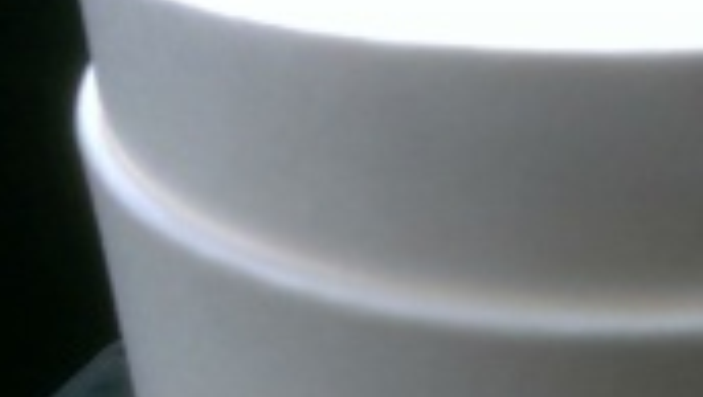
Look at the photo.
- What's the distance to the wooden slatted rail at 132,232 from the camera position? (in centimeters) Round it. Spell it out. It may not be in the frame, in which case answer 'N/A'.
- N/A
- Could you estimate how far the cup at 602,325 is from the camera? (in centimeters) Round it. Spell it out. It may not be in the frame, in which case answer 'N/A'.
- four centimetres
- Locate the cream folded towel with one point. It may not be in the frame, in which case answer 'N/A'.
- N/A
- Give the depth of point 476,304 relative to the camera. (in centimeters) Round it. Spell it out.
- four centimetres
